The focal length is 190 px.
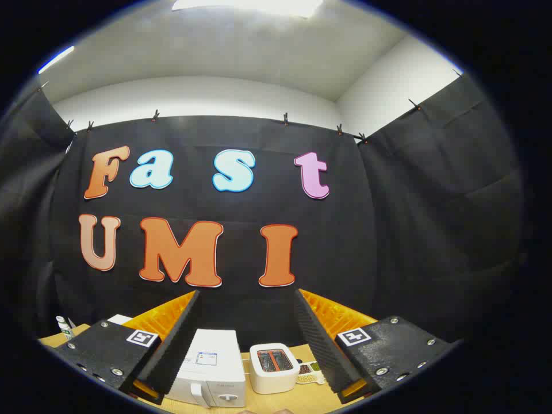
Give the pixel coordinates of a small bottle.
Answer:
(64, 326)

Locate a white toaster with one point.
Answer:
[273,367]

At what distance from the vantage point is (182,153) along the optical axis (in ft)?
2.491

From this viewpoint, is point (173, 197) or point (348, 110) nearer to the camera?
point (173, 197)

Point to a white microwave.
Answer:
[212, 368]

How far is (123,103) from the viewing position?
965mm

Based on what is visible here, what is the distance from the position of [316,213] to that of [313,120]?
105.0cm

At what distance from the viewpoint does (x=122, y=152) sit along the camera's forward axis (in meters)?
0.695

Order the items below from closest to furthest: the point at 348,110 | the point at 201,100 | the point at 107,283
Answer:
1. the point at 107,283
2. the point at 201,100
3. the point at 348,110

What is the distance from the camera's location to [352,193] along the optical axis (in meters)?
0.888

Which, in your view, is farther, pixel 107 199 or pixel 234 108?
pixel 234 108

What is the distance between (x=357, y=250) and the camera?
0.786 meters

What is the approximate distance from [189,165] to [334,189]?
2.206 ft

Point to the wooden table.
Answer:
(301, 399)

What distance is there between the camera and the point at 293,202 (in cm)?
78.8

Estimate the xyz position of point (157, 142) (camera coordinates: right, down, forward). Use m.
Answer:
(-0.573, -0.384, 0.754)

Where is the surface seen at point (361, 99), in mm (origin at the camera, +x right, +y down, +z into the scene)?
(854, -1162, 1365)

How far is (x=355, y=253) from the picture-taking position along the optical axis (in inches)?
30.60

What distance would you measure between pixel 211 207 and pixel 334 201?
0.537 metres

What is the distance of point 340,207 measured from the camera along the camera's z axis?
2.746 feet

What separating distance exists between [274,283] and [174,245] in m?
0.416
